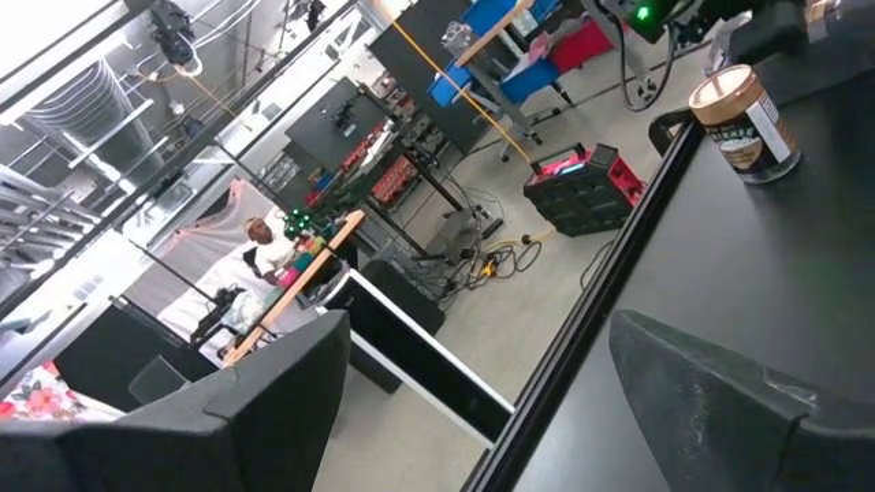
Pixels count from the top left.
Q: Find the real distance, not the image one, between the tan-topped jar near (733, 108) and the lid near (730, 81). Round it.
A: roughly 3 cm
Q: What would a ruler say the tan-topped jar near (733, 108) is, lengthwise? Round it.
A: About 12 cm, I think.
